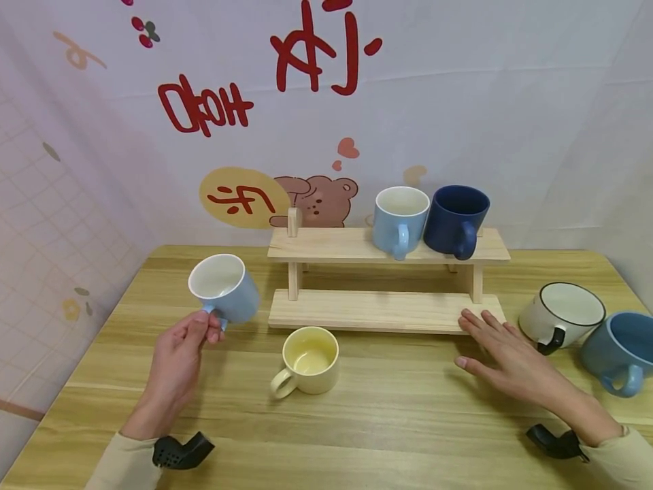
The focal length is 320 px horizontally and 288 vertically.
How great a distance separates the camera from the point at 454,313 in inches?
21.19

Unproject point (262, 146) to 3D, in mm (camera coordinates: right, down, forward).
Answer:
(-111, -189, 544)

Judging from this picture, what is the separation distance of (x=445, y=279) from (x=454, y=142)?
0.30m

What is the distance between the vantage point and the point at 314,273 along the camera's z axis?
0.68 meters

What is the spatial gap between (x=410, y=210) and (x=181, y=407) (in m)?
0.42

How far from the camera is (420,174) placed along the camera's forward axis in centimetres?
58.4

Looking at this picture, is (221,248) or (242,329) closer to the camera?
(242,329)

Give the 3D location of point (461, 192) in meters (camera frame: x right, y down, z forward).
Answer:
(0.205, -0.089, 0.485)

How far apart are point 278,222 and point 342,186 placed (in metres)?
0.17

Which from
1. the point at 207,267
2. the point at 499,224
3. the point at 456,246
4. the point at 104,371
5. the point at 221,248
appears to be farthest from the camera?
the point at 221,248

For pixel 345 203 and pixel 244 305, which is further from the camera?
pixel 345 203

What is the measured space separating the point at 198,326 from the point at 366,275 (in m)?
0.35

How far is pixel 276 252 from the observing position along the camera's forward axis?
538 millimetres

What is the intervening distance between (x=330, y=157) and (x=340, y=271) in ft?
0.83

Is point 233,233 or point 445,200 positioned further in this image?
point 233,233

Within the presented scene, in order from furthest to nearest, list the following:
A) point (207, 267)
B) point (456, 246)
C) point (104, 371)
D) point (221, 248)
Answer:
point (221, 248) > point (104, 371) > point (456, 246) > point (207, 267)

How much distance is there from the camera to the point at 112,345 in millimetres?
571

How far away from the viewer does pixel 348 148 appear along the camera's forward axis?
53.7cm

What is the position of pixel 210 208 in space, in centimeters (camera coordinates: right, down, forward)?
(-23.9, -8.3, 65.2)

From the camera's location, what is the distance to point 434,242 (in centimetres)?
51.7

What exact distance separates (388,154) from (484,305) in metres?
0.33

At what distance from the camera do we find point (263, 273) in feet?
2.23

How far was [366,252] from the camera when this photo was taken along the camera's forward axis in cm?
52.9
